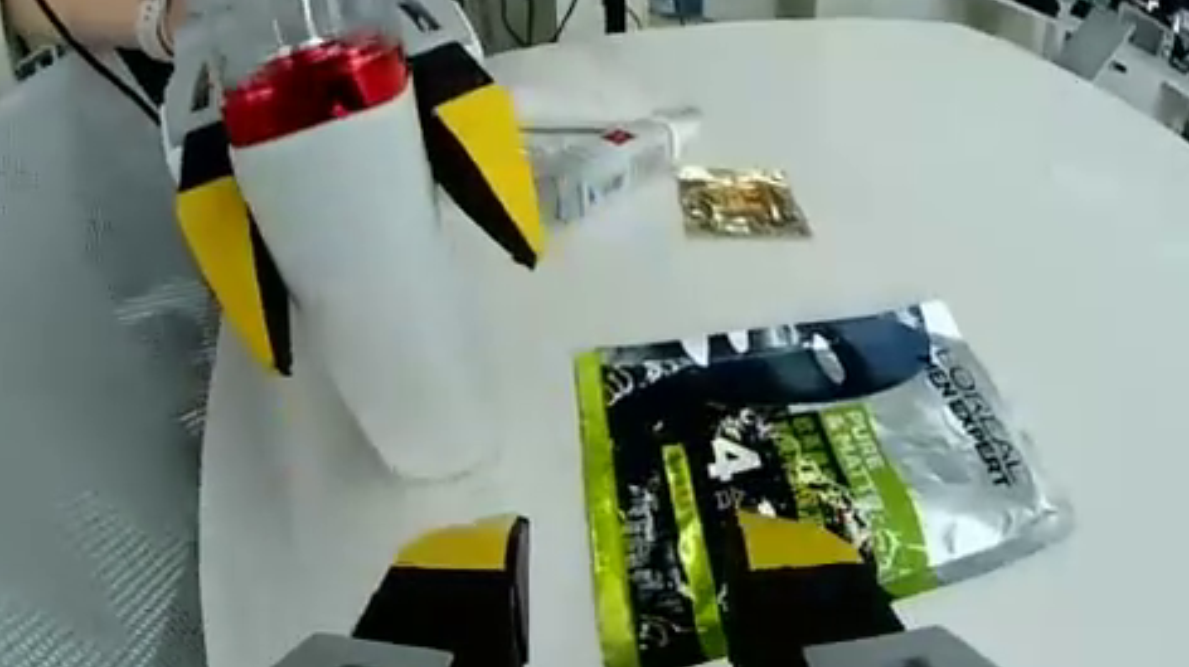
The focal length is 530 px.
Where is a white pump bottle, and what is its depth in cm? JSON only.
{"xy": [346, 220], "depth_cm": 9.1}
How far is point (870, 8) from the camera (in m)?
2.28
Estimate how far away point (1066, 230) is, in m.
0.26
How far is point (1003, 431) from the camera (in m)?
0.15
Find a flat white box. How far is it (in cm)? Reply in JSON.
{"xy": [598, 157], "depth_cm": 26.4}
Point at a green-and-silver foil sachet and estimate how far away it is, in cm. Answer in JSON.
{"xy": [799, 471], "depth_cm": 15.1}
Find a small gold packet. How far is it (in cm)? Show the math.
Pixel: (741, 202)
Edges: (679, 199), (799, 208)
Apparent span = √((799 - 679)² + (208 - 199)²) = 120 px
Actual span ≈ 6.5 cm
Distance from the camera = focal length × actual span / apparent span = 530 × 6.5 / 120 = 28.7 cm
